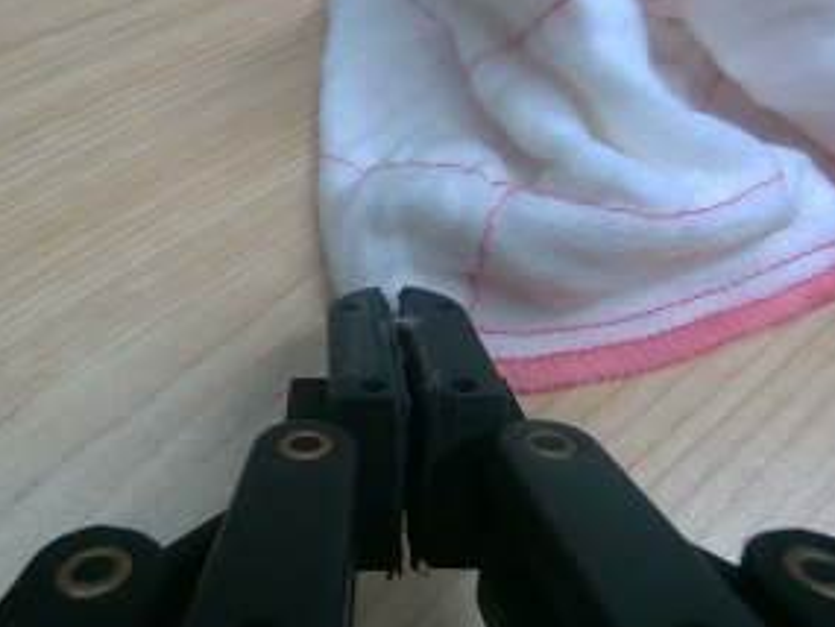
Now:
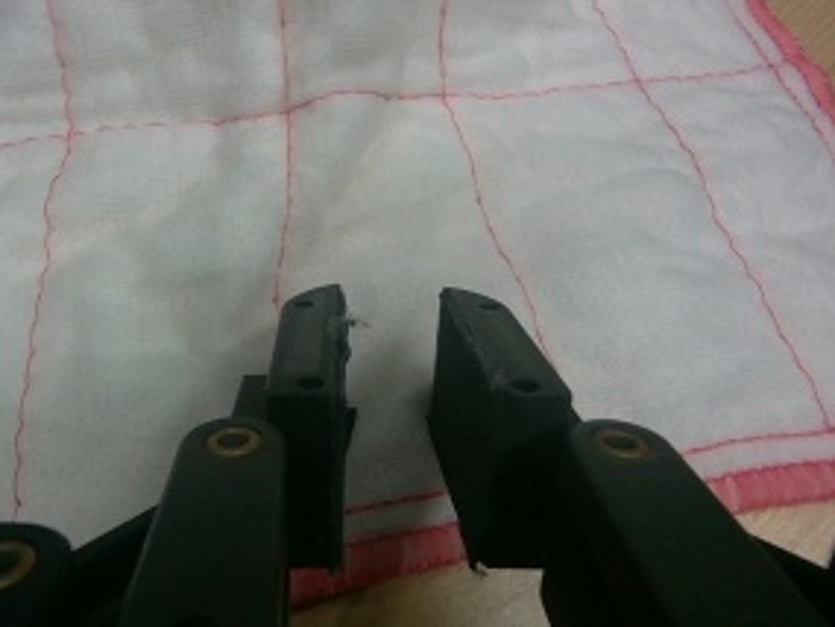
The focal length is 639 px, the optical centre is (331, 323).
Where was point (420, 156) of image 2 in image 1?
hidden
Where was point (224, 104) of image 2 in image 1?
hidden
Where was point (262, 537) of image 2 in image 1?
on the gripper
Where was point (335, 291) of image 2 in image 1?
on the gripper
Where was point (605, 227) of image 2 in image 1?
out of view
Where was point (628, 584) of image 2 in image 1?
on the gripper
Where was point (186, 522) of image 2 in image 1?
on the gripper
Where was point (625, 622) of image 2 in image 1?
on the gripper
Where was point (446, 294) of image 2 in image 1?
on the gripper
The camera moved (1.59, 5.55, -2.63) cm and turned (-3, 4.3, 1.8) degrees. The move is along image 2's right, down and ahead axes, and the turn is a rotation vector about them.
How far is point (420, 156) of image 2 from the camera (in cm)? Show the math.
Match in image 1: hidden, so can't triangulate
Estimated depth: about 13.5 cm
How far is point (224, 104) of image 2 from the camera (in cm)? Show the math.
Match in image 1: hidden, so can't triangulate
Estimated depth: about 13.9 cm
